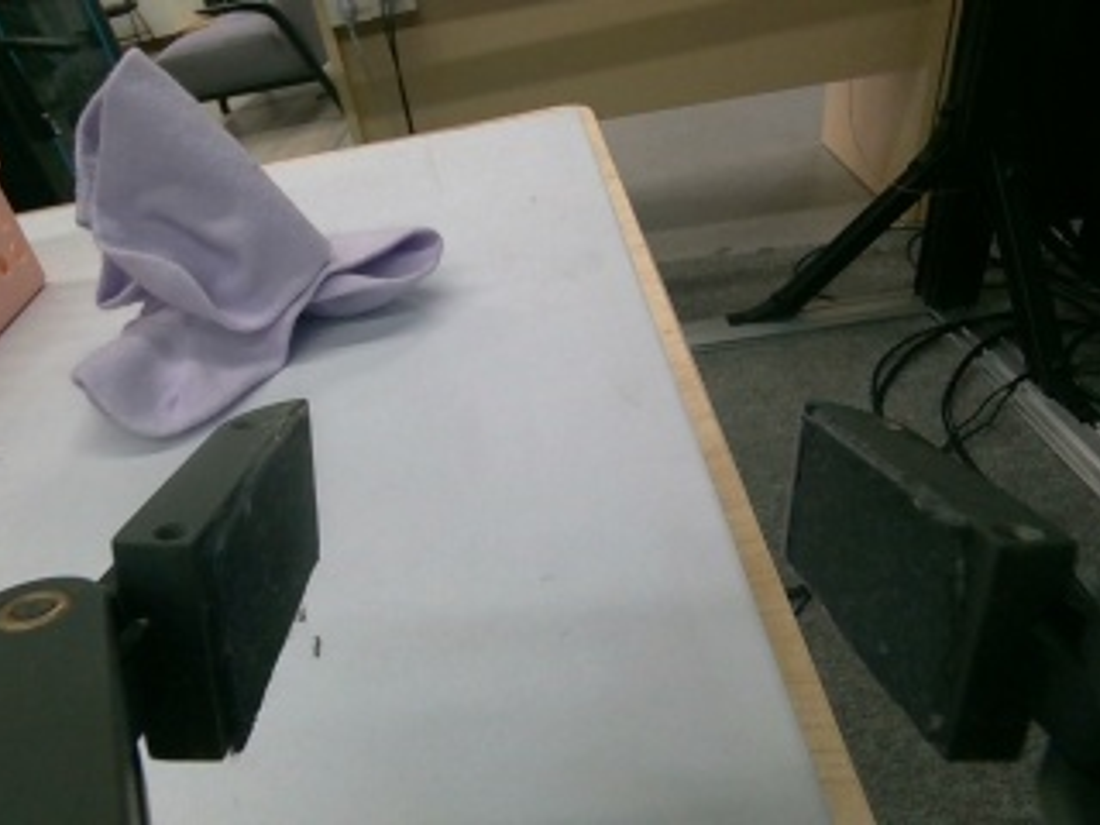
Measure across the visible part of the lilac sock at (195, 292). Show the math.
True span ≈ 9.2 cm
Endpoints: (117, 421), (266, 177)
Apparent span = sqrt((266 - 117)^2 + (421 - 177)^2) = 286 px
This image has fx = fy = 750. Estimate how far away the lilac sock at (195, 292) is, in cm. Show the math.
Distance from the camera = focal length * true span / apparent span = 750 * 9.2 / 286 = 24.1 cm
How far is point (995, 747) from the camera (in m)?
0.070
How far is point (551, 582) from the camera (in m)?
0.162
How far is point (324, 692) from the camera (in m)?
0.152
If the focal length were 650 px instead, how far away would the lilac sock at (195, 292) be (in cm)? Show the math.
Distance from the camera = focal length * true span / apparent span = 650 * 9.2 / 286 = 20.9 cm
